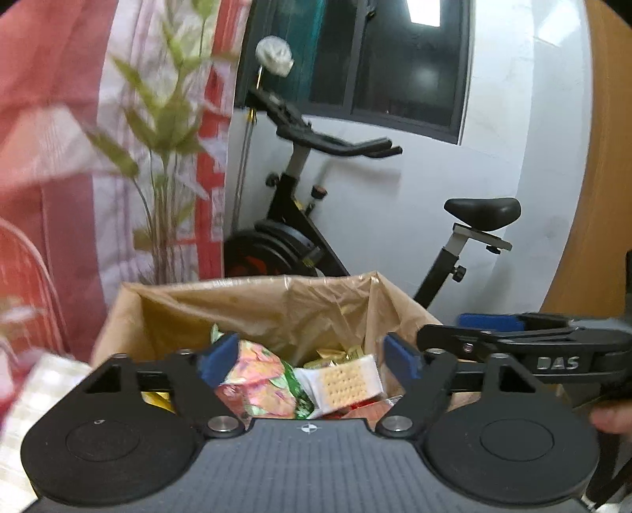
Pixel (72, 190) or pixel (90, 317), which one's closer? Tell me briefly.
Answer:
That's pixel (72, 190).
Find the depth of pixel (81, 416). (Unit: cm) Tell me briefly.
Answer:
Somewhere near 5.0 centimeters.
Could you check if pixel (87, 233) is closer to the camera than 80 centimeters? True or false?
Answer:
True.
